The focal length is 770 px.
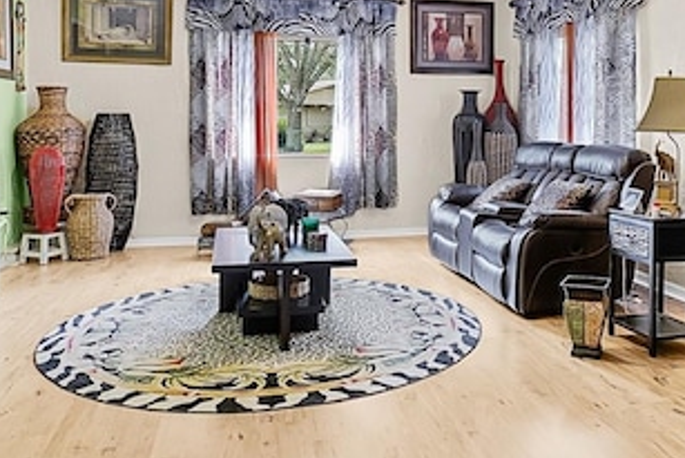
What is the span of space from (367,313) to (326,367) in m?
0.99

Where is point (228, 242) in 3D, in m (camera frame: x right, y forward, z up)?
(-0.64, 4.70, -0.06)

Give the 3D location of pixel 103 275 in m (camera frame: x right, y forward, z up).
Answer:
(-1.73, 6.14, -0.32)

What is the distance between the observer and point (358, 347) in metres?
4.06

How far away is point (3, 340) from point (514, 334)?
106 inches

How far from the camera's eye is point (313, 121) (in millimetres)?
7639

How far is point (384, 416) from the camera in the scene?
317 cm

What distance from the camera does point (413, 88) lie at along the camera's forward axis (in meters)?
7.60

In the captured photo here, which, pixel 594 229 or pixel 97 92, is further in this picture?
pixel 97 92

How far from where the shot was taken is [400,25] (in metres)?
7.50

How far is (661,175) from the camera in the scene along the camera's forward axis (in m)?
3.94

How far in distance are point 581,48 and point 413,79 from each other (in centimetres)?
201

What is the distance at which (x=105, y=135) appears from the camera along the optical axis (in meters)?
7.09

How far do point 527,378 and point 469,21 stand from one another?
16.1 ft

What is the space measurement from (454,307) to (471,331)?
0.56 meters

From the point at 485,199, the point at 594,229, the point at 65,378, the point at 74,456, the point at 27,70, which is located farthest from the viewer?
the point at 27,70

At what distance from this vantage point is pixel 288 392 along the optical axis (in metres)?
3.46

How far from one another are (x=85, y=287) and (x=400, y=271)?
2208 mm

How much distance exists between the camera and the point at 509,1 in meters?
7.50

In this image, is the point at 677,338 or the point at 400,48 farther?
the point at 400,48

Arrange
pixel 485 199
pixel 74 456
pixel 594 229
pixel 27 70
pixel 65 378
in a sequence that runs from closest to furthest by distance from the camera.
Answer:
pixel 74 456 → pixel 65 378 → pixel 594 229 → pixel 485 199 → pixel 27 70

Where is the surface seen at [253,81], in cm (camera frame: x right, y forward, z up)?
(-82, 729, 139)

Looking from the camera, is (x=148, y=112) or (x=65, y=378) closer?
(x=65, y=378)
